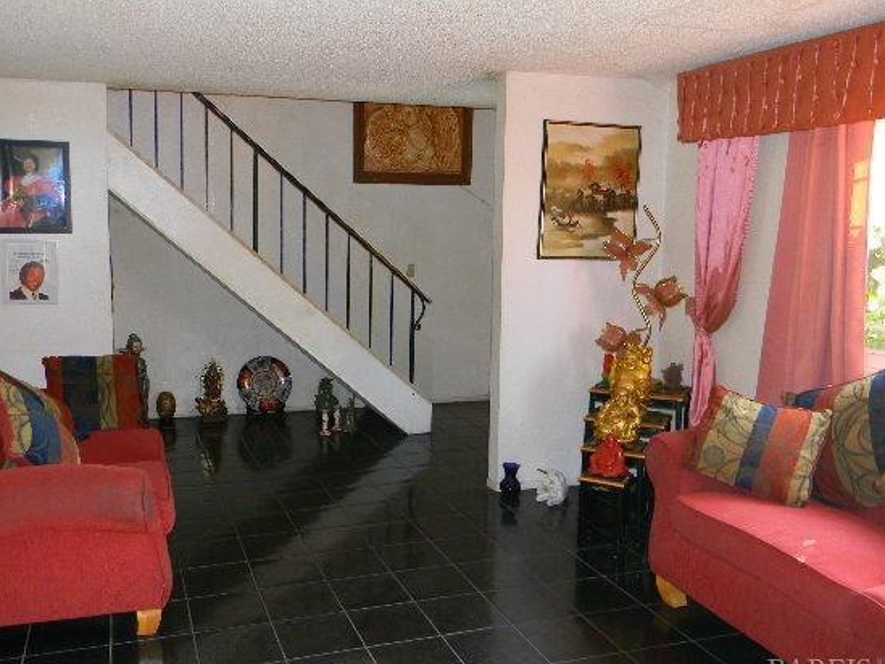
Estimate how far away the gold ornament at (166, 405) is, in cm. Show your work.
Edges: (166, 390), (166, 423)
Physical size ≈ 25.3 cm
Size in pixels = 423 - 390 = 33 px
Focal length ≈ 830 px
Distance from the camera = focal length · physical size / size in pixels = 830 · 25.3 / 33 = 636.3 cm
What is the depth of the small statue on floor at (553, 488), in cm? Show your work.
Edges: (551, 469), (551, 507)
Physical size ≈ 21.5 cm
Size in pixels = 507 - 469 = 38 px
Distance from the camera = focal length · physical size / size in pixels = 830 · 21.5 / 38 = 469.6 cm
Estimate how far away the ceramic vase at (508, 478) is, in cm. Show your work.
Edges: (509, 461), (509, 494)
Physical size ≈ 19.2 cm
Size in pixels = 494 - 461 = 33 px
Distance from the camera = focal length · physical size / size in pixels = 830 · 19.2 / 33 = 482.9 cm
